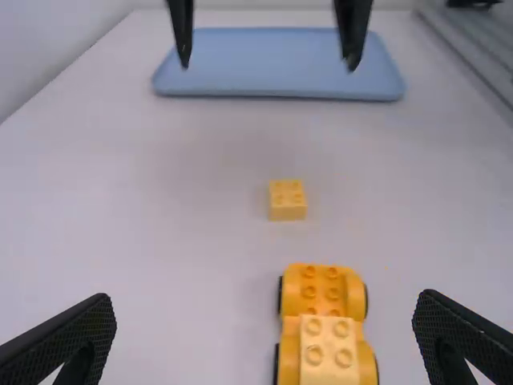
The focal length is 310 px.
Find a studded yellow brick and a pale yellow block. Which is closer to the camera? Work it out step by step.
Studded yellow brick: at (287, 198), depth: about 28.6 cm
Pale yellow block: at (329, 356), depth: about 17.3 cm
Depths: 17.3 < 28.6
Answer: pale yellow block
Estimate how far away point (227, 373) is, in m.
0.202
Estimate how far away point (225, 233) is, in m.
0.282
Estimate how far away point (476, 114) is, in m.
0.423
